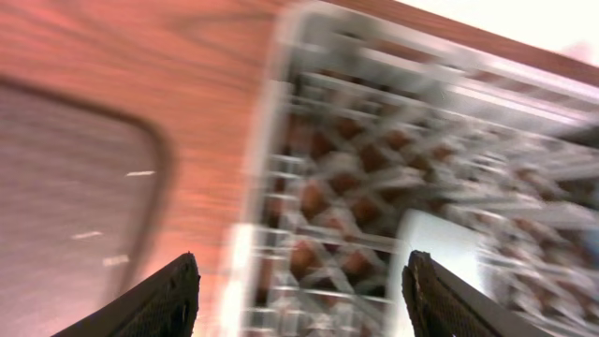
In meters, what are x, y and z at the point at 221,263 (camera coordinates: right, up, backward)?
(-0.067, -0.086, -0.270)

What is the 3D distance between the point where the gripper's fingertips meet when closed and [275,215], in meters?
0.182

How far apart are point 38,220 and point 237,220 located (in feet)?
0.517

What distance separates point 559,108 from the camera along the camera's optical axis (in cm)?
28.6

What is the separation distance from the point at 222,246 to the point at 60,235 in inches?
5.09

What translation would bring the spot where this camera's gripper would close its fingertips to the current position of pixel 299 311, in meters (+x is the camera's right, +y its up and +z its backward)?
(0.002, -0.090, -0.166)

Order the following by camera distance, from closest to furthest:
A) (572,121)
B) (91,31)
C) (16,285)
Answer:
(16,285) < (91,31) < (572,121)

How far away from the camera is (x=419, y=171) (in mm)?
309

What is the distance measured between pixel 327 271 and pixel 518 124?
0.826 ft

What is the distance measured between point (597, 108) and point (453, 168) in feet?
0.438

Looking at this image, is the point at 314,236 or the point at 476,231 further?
the point at 476,231

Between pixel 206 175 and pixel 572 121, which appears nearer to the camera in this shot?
pixel 206 175

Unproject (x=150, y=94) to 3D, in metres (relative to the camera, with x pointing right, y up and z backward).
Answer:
(-0.134, 0.067, -0.278)

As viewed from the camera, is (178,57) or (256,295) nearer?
(256,295)

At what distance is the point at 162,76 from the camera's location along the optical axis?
0.926ft

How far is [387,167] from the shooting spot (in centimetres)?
30.5

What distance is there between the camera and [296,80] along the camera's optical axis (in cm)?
29.2

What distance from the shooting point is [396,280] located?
286 millimetres

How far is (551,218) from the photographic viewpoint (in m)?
0.325

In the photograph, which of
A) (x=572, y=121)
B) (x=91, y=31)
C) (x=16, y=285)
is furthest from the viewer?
(x=572, y=121)

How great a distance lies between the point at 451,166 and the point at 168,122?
284 mm

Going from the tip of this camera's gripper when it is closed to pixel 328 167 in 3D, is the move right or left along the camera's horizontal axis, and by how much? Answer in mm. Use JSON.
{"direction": "right", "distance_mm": 31}

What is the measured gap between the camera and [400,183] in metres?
0.304

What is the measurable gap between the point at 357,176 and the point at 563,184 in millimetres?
242

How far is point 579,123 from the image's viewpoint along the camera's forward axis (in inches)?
11.96

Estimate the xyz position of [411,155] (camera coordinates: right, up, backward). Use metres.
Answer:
(0.117, 0.012, -0.310)

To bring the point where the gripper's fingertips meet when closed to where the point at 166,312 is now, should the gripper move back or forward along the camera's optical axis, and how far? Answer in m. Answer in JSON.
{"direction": "back", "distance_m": 0.022}
